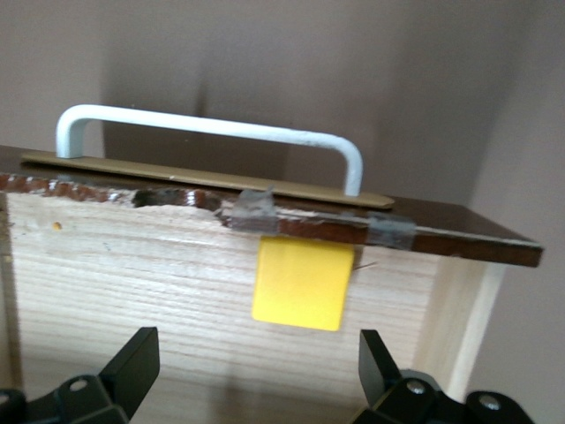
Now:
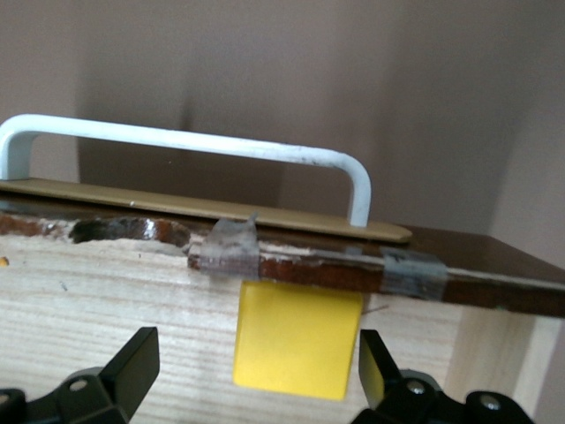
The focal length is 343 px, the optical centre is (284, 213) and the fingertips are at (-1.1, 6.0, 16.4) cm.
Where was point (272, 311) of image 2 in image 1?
[284, 260]
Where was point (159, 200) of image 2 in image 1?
[191, 175]
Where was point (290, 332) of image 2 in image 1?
[297, 278]
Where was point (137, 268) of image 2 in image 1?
[168, 231]
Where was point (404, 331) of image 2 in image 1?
[388, 283]
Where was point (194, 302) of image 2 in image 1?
[216, 260]
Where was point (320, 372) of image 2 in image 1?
[320, 309]
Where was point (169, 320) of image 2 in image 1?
[195, 274]
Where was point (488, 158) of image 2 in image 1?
[471, 140]
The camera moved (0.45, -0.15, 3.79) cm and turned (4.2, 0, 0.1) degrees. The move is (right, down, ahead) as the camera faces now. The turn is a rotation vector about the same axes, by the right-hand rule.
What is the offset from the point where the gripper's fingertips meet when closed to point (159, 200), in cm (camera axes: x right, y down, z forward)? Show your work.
Same point in image 1: (191, 175)
Lens distortion: small
With the camera's turn undone = (191, 175) rotated by (-4.2, 0, -0.1) degrees = (191, 200)
Parallax in x = 191 − 159 = 32 px
Pixels from centre = 191 − 284 = -93 px
Depth = (focal length × move right − pixels from centre × move ahead) ÷ parallax = (343 × 0.45 − (-93) × 3.79) ÷ 32 = (154.35 − (-352.47)) ÷ 32 = 506.82 ÷ 32 = 15.8 cm
Right of the camera = (x − centre x) × depth ÷ focal length = (159 − 284) × 15.8 ÷ 343 = -5.8 cm
Down from the camera = (y − centre y) × depth ÷ focal length = (200 − 213) × 15.8 ÷ 343 = -0.6 cm
Offset = (right, down, depth) − fingertips = (-5.8, -0.6, 15.8) − (-1.1, 6.0, 16.4) = (-4.7, -6.6, -0.6) cm
Would the fingertips close on that exact spot? no
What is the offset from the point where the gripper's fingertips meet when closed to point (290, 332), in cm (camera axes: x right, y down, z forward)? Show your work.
Same point in image 1: (297, 278)
Lens distortion: small
With the camera's turn undone = (297, 278) rotated by (-4.2, 0, -0.1) degrees = (297, 304)
Parallax in y = 304 − 332 = -28 px
Pixels from centre = 304 − 213 = 91 px
Depth = (focal length × move down − pixels from centre × move ahead) ÷ parallax = (343 × (-0.15) − 91 × 3.79) ÷ (-28) = (-51.45 − 344.89) ÷ (-28) = -396.34 ÷ (-28) = 14.2 cm
Right of the camera = (x − centre x) × depth ÷ focal length = (290 − 284) × 14.2 ÷ 343 = 0.2 cm
Down from the camera = (y − centre y) × depth ÷ focal length = (332 − 213) × 14.2 ÷ 343 = 4.9 cm
Offset = (right, down, depth) − fingertips = (0.2, 4.9, 14.2) − (-1.1, 6.0, 16.4) = (1.3, -1.1, -2.2) cm
Would the fingertips close on that exact spot? maybe
